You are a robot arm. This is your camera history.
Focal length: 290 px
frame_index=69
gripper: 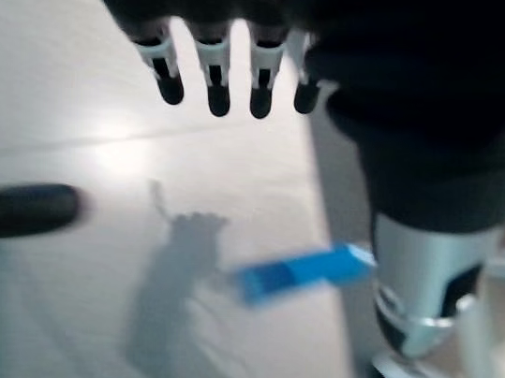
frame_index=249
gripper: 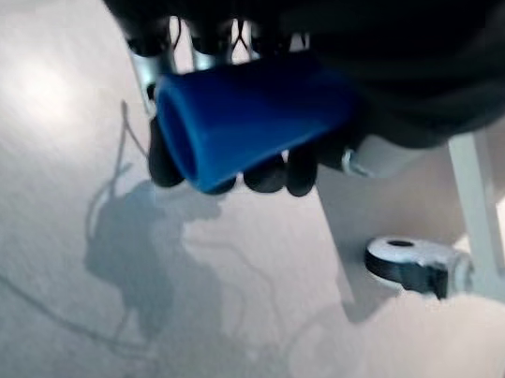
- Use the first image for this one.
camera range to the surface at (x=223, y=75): 6.3 inches
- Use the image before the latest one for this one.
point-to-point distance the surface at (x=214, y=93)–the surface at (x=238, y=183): 14.0 inches
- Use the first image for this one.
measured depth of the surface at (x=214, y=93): 6.8 inches
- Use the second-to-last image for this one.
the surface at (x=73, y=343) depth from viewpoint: 16.0 inches
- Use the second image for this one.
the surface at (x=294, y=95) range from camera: 3.6 inches
